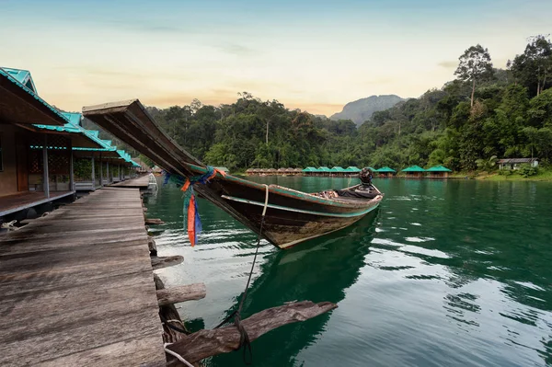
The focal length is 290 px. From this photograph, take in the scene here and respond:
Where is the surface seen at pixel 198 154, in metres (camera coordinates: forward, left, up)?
(74.12, 20.06, 7.60)

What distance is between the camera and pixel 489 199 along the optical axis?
59.7ft

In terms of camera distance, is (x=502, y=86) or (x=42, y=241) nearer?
(x=42, y=241)

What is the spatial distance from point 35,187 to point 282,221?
376 inches

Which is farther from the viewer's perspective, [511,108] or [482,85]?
[482,85]

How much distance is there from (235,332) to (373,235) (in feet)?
25.0

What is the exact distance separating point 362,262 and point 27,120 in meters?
8.71

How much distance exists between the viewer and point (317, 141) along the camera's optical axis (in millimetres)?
76438

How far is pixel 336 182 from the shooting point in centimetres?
4288

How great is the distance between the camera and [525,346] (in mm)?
3480

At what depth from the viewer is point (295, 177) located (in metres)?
59.7

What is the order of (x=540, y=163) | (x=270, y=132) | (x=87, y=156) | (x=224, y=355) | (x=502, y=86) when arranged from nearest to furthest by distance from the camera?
(x=224, y=355)
(x=87, y=156)
(x=540, y=163)
(x=502, y=86)
(x=270, y=132)

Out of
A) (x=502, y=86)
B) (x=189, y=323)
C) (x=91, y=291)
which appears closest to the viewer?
(x=91, y=291)

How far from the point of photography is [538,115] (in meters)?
36.8

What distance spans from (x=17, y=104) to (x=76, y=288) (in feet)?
15.9

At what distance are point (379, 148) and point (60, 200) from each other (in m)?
67.5

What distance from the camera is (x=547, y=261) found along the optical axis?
6512mm

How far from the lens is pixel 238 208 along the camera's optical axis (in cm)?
532

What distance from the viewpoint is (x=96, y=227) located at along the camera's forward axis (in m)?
5.30

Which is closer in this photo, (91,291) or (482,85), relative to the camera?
(91,291)

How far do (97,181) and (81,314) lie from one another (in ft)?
58.7

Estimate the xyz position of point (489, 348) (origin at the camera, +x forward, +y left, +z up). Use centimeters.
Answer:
(344, -256, -197)

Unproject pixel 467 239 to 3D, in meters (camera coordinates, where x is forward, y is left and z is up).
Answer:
(8.59, -5.73, -1.68)
